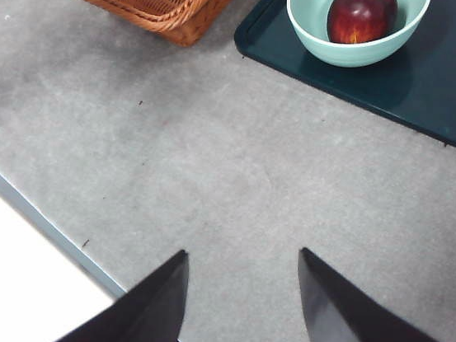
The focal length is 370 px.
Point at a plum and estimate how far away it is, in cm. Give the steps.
Pixel: (362, 10)
Endpoints: (330, 10), (396, 10)
Span in the image = 396 − 330 = 66 px
True span ≈ 5.5 cm
Depth = focal length × true span / span in the image = 370 × 5.5 / 66 = 30.8 cm
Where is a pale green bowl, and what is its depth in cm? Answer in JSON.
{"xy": [359, 51], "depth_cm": 30.3}
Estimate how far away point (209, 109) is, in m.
0.381
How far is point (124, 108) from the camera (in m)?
0.409
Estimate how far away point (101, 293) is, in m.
0.327
